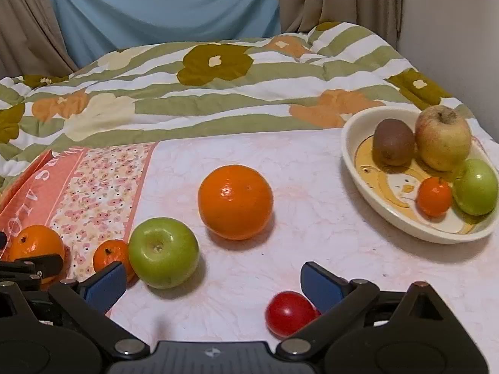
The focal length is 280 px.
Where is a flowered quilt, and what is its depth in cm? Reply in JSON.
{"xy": [292, 81], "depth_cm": 73.9}
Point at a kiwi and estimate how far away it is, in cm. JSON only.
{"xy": [393, 138], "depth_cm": 24.3}
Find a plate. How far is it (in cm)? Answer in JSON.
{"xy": [389, 189], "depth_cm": 24.2}
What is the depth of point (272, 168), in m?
0.29
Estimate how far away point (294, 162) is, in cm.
29.4
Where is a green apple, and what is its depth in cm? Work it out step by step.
Location: (164, 247)
Opposite edges: (163, 217), (163, 288)
Size in pixels = 288 − 217 = 71 px
Actual size ≈ 5.2 cm
Depth = focal length × actual size / size in pixels = 280 × 5.2 / 71 = 20.5 cm
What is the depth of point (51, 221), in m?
0.29
